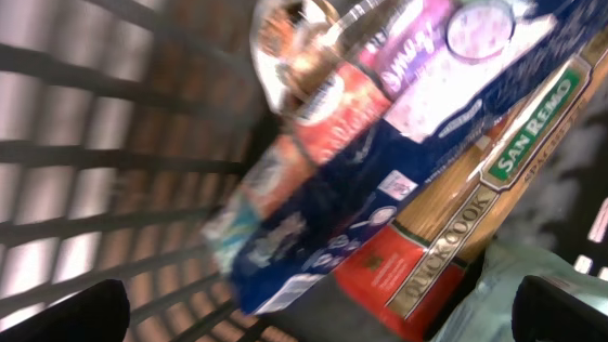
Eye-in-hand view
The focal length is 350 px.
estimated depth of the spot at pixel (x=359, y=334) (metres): 0.27
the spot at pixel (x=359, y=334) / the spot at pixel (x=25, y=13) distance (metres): 0.27
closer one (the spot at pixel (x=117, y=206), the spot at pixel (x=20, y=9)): spot at pixel (x=20, y=9)
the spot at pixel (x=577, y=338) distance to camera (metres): 0.07
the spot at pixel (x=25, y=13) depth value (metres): 0.13
